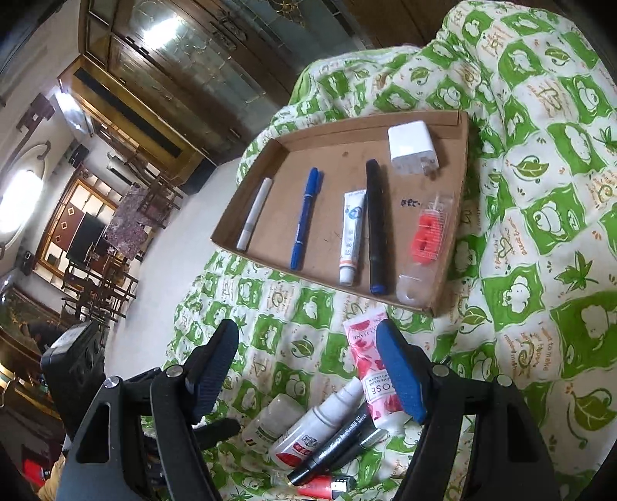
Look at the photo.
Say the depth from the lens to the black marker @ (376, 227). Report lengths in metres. ~0.201 m
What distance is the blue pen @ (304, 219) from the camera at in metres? ~0.267 m
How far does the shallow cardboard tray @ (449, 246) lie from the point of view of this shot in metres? ~0.135 m
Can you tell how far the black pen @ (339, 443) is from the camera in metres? ~0.135 m
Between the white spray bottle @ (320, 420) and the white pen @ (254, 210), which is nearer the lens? The white spray bottle
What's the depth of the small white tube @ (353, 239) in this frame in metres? ~0.213 m
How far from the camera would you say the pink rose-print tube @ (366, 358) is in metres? ~0.155 m
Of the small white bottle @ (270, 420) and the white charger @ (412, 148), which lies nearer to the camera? The small white bottle
